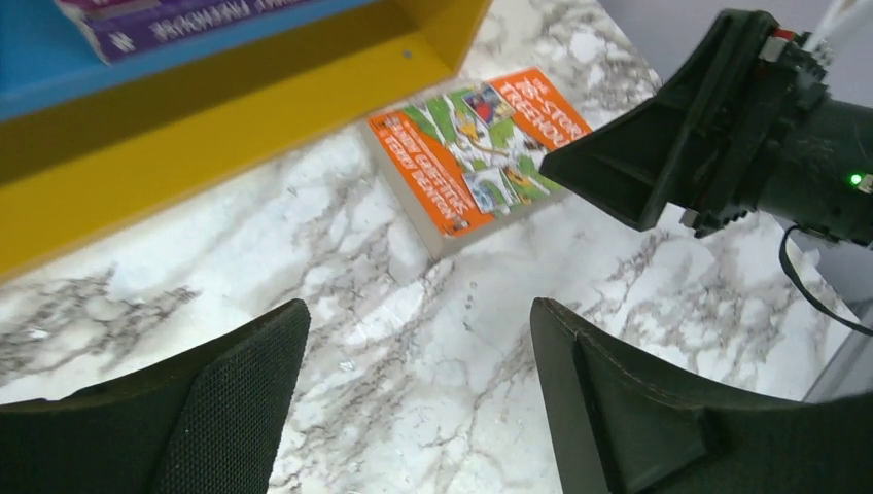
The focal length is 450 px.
Please say if the purple book at (129, 30) is on the left or right of the tool.
Answer: left
How far is the orange book at (462, 144) from the end effector fingertips?
Answer: 0.265m
Along the tool's pointing axis, how far past the tip is the purple book at (129, 30)?
Answer: 0.116m
